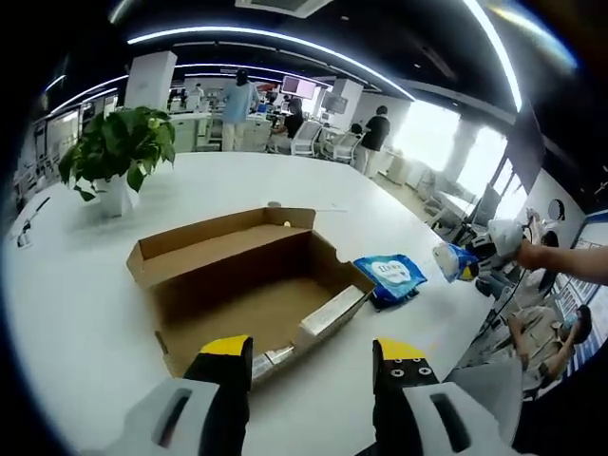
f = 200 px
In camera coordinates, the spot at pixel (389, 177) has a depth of 3.95 metres.
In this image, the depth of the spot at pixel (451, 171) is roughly 3.20 metres.
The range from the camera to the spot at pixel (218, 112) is 2.09 metres.
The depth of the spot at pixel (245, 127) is 2.31 metres.
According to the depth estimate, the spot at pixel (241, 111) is 2.01 metres from the camera.
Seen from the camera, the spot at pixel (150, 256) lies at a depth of 0.28 metres.
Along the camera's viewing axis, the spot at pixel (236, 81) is 1.74 metres out.
